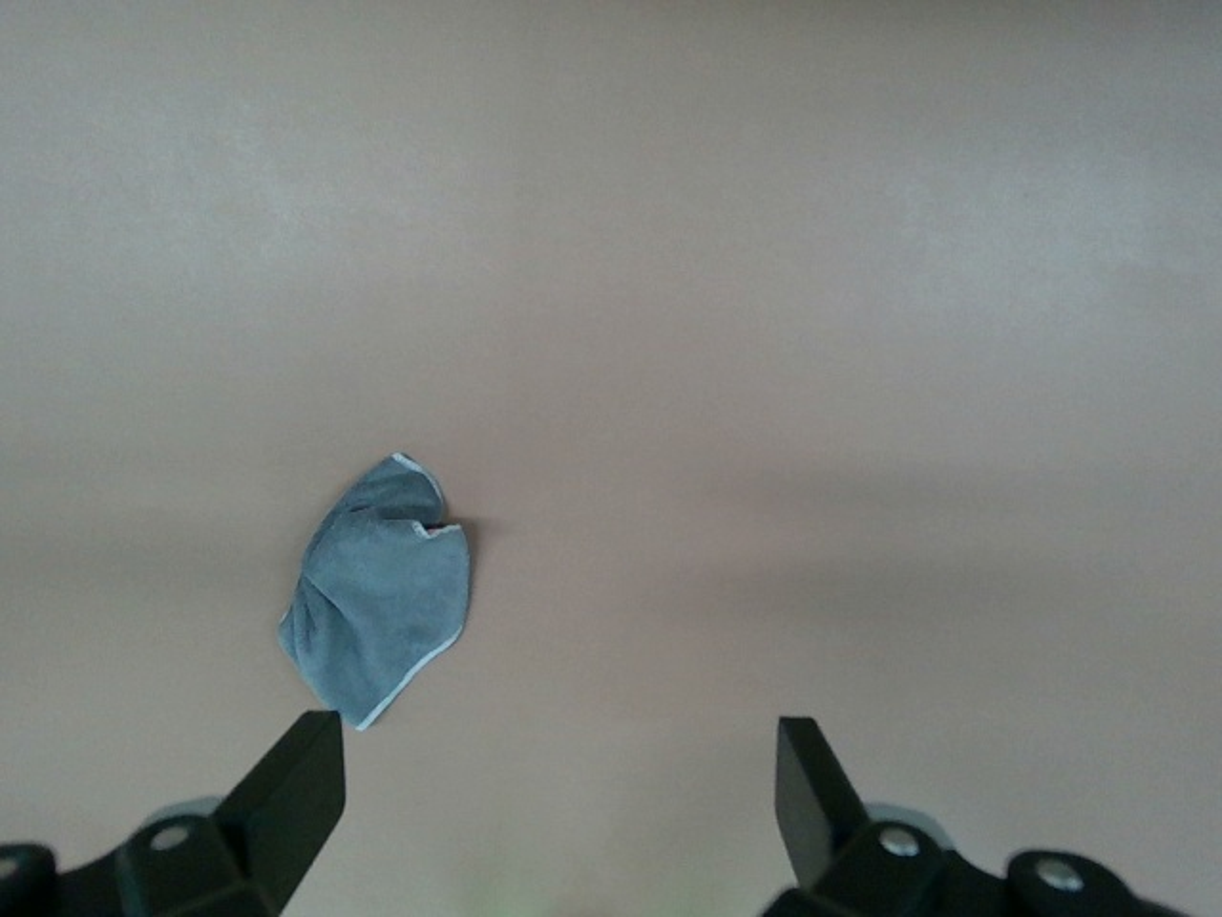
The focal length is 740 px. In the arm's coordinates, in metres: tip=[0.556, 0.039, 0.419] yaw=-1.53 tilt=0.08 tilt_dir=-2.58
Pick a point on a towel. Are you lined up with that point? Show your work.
Towel: at (384, 587)
Going straight down, the gripper lands at: (575, 440)
Error right in the image ≈ -0.150 m
Error up in the image ≈ -0.108 m
Image right, in the arm's axes = (cos(yaw), sin(yaw)) = (cos(-1.53), sin(-1.53)) = (0.041, -0.999)
Image up, in the arm's axes = (-sin(yaw), cos(yaw)) = (0.999, 0.041)
Move = error right × image right + error up × image up = -0.150 × (0.041, -0.999) + (-0.108) × (0.999, 0.041) = (-0.114, 0.145) m
New position = tip + move = (0.556, 0.039) + (-0.114, 0.145) = (0.442, 0.184) m
Length of the move = √((-0.114)² + 0.145²) = 0.184 m
Lined up (within 0.02 m)? 0.184 ≥ 0.02, so no
